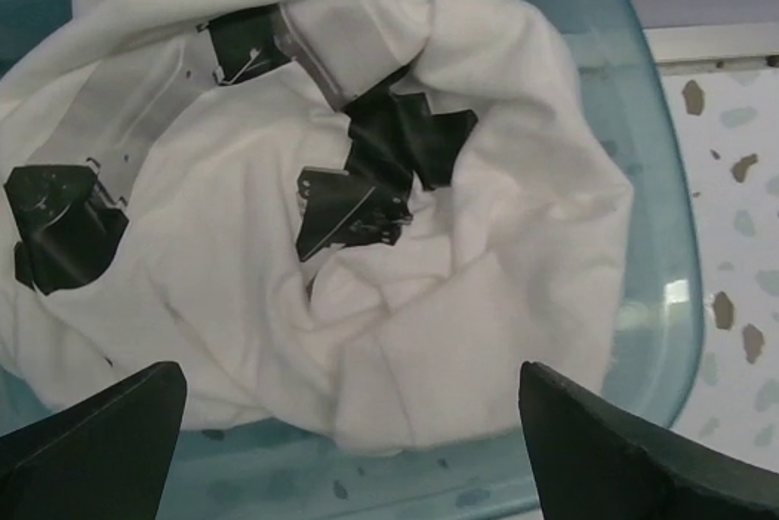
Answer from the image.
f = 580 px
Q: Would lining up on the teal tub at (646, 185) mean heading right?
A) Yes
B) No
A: A
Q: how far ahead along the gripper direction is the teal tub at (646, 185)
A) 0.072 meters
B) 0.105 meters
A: B
